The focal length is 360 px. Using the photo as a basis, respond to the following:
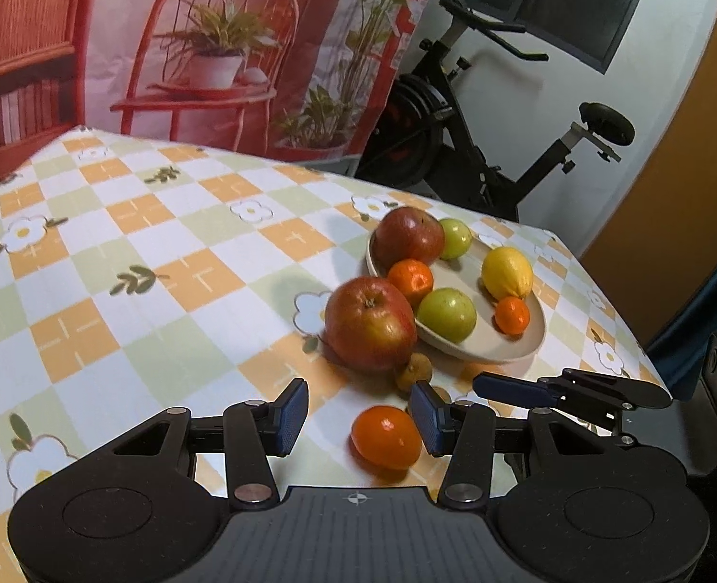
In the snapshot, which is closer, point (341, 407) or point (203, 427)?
point (203, 427)

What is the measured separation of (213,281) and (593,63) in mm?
1573

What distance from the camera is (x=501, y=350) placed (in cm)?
30.5

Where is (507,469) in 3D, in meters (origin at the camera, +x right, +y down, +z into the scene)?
(0.107, 0.126, 0.217)

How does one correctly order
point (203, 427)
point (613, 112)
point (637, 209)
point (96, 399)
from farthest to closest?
point (613, 112), point (637, 209), point (96, 399), point (203, 427)

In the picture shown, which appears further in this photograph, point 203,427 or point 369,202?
point 369,202

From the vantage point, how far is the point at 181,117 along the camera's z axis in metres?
0.693

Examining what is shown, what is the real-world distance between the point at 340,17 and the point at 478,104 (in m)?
0.781

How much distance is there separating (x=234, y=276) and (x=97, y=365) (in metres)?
0.129

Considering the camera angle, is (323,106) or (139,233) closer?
(139,233)

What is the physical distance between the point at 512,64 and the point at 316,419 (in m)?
1.553

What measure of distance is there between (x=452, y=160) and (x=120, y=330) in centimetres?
128.1

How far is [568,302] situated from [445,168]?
3.248 feet

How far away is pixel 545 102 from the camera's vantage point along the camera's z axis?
1152 mm

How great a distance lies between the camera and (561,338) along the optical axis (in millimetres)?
365

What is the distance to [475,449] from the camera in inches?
3.01

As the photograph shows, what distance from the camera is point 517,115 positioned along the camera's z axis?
1244 mm

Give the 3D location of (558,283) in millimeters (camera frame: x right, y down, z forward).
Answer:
(294, -14, 468)

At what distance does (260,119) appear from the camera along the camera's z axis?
0.886m

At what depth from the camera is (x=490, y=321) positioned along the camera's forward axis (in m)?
0.334

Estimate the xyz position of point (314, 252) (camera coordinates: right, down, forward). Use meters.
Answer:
(-0.041, -0.036, 0.327)

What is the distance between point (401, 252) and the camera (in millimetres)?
307

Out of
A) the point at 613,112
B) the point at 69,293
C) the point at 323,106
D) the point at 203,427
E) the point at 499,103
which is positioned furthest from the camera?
the point at 499,103
